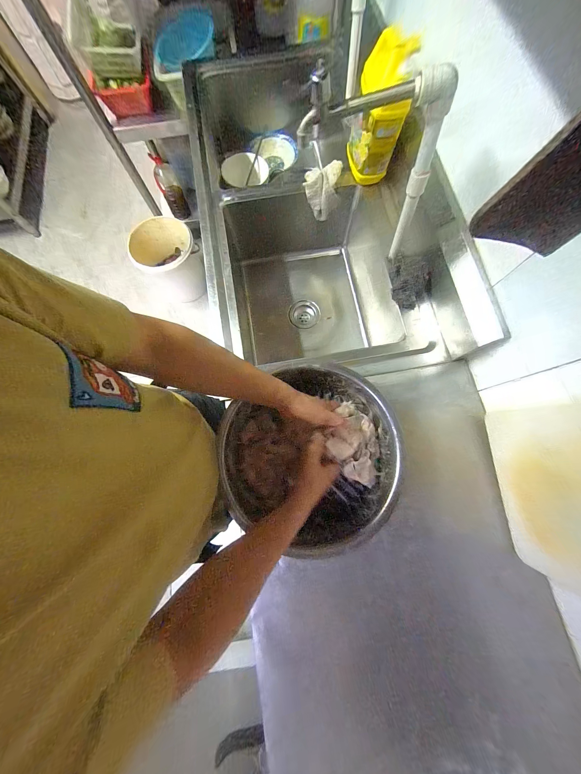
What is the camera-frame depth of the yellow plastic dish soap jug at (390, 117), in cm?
63.2
